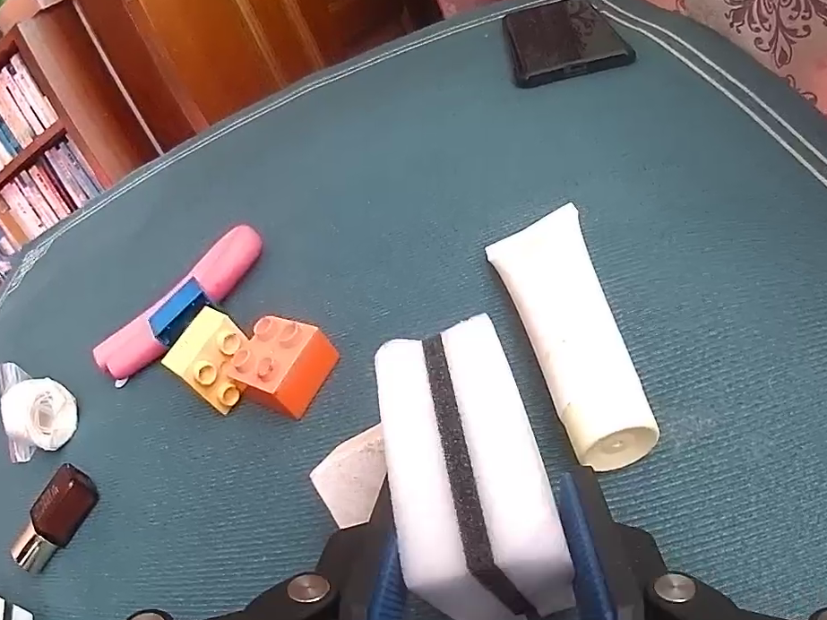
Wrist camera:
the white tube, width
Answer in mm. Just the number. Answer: 25
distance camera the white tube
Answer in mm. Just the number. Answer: 155
